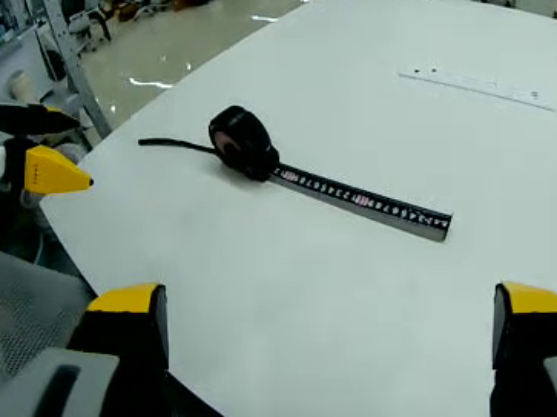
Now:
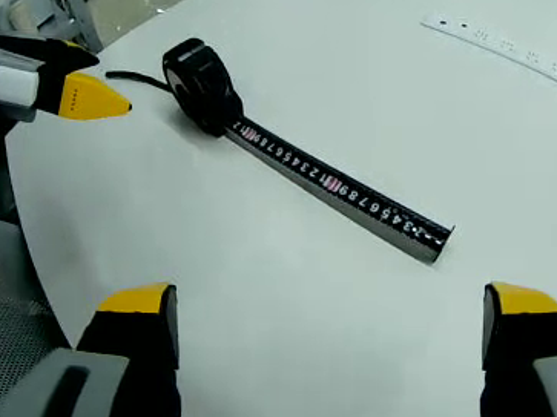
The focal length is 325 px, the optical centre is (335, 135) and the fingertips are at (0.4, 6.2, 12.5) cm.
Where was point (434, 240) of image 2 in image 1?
[441, 224]
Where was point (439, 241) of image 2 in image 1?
[445, 224]
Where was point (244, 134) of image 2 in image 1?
[285, 176]
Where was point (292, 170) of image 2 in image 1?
[329, 197]
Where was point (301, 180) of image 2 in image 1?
[338, 202]
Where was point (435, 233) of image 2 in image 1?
[441, 219]
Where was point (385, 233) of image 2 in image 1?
[406, 226]
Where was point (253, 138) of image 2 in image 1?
[293, 178]
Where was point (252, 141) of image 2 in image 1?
[293, 181]
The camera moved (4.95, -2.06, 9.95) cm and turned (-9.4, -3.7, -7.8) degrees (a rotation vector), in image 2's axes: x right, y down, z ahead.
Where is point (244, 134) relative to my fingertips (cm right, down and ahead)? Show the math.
Match in image 1: (285, 176)
Lens distortion: small
Corrected for the turn = (285, 176) rotated by (9.4, 3.7, 7.8) degrees = (305, 117)
Disparity in x = 305 − 244 = 61 px
Pixels from centre = 305 − 335 = -30 px
Depth = (focal length × move right − pixels from centre × move ahead) / disparity = (325 × 4.95 − (-30) × 9.95) / 61 = (1608.75 − (-298.5)) / 61 = 1907.25 / 61 = 31.3 cm
Right of the camera = (x − centre x) × depth / focal length = (244 − 335) × 31.3 / 325 = -8.8 cm
Down from the camera = (y − centre y) × depth / focal length = (134 − 135) × 31.3 / 325 = -0.1 cm
From the fingertips = (right, down, depth) − fingertips = (-8.8, -0.1, 31.3) − (0.4, 6.2, 12.5) = (-9.2, -6.3, 18.8) cm
If I closed now, would that point be between the fingertips? no
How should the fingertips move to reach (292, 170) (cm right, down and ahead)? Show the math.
Match in image 1: (329, 197)
Lens distortion: small
Corrected for the turn = (329, 197) rotated by (9.4, 3.7, 7.8) degrees = (345, 143)
Disparity in x = 345 − 292 = 53 px
Pixels from centre = 345 − 335 = 10 px
Depth = (focal length × move right − pixels from centre × move ahead) / disparity = (325 × 4.95 − 10 × 9.95) / 53 = (1608.75 − 99.5) / 53 = 1509.25 / 53 = 28.5 cm
Right of the camera = (x − centre x) × depth / focal length = (292 − 335) × 28.5 / 325 = -3.8 cm
Down from the camera = (y − centre y) × depth / focal length = (170 − 135) × 28.5 / 325 = 3.1 cm
From the fingertips = (right, down, depth) − fingertips = (-3.8, 3.1, 28.5) − (0.4, 6.2, 12.5) = (-4.2, -3.1, 16.0) cm
If I closed now, would that point be between the fingertips? no
